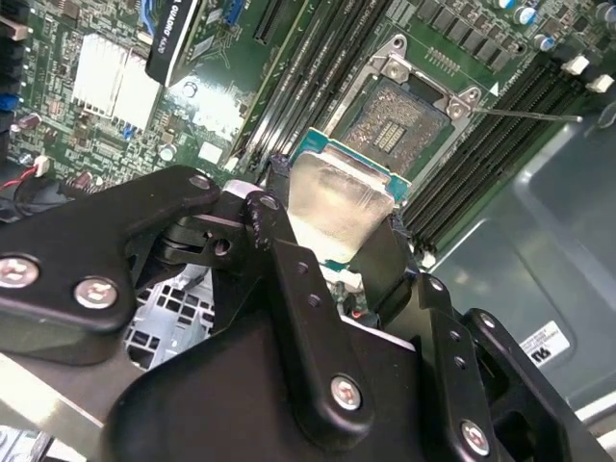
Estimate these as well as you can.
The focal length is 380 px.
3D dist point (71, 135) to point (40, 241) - 8.8in
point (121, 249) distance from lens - 2.8in
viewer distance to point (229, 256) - 4.2in
